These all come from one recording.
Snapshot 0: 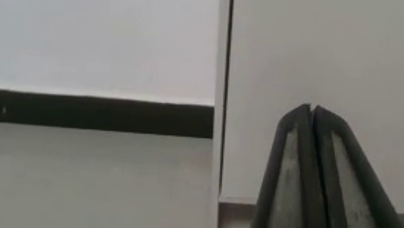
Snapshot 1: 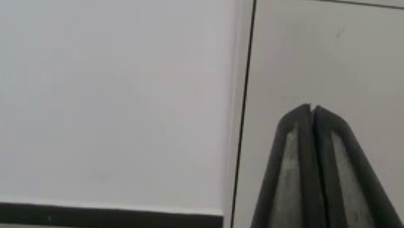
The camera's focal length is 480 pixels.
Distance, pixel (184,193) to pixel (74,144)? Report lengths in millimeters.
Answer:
256 millimeters
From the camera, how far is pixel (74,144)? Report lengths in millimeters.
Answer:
1023 millimeters
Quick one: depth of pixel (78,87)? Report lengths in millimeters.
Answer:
924 millimeters
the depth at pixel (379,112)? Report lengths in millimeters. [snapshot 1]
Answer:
527 millimeters
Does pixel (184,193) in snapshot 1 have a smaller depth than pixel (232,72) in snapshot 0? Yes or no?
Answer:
No
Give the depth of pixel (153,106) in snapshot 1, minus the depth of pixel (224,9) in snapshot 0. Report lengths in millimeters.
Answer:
491 millimeters
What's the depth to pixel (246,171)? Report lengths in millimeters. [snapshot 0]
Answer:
586 millimeters
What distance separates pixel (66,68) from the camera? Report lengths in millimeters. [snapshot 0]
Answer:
883 millimeters
